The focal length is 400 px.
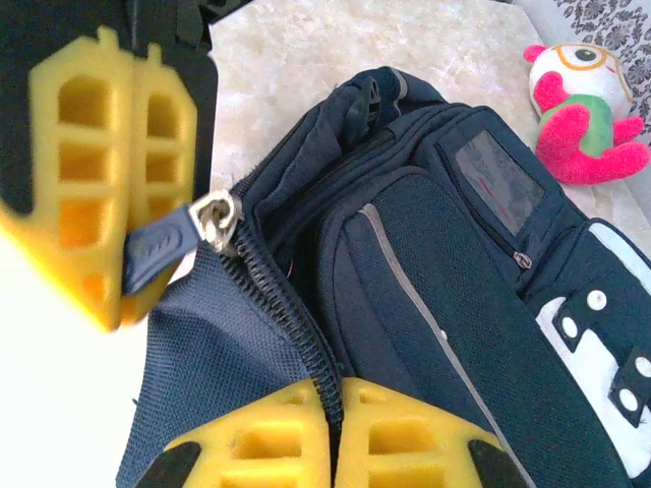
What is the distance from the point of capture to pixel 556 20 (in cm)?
57.9

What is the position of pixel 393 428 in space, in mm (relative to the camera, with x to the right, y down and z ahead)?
(12, 32, 71)

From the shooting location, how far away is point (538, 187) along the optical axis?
31.6cm

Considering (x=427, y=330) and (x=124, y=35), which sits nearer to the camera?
(x=124, y=35)

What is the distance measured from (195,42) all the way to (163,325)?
3.02 inches

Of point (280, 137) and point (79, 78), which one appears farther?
point (280, 137)

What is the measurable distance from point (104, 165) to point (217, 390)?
6.3cm

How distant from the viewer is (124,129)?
8.3 centimetres

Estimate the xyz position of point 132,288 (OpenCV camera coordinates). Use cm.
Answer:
(-4.5, 0.9, 9.3)

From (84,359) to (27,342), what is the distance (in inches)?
1.38

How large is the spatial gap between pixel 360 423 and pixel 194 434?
0.093 ft

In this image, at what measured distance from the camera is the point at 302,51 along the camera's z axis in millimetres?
435

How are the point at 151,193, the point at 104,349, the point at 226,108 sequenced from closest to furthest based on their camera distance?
the point at 151,193 → the point at 104,349 → the point at 226,108

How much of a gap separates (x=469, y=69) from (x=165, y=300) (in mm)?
517

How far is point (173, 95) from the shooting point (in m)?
0.095

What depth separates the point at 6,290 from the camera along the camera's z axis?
0.828 feet

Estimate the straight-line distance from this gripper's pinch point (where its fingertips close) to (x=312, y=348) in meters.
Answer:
0.018

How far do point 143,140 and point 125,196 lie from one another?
1.3 cm

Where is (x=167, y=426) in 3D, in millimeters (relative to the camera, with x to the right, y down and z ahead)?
(-43, 48, 107)

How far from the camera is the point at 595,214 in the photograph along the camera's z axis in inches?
17.60

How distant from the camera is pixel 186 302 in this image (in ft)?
0.367

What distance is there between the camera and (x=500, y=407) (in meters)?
0.171

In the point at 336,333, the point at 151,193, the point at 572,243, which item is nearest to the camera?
the point at 151,193

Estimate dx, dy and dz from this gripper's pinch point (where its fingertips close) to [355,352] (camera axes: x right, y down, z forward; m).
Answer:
(0.010, 0.000, 0.044)

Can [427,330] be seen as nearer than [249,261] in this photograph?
No

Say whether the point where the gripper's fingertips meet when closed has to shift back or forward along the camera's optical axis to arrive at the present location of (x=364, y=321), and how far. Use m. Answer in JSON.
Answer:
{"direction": "forward", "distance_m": 0.051}

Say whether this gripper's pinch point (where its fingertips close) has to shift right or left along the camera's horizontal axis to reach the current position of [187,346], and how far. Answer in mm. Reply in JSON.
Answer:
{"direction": "left", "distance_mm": 39}
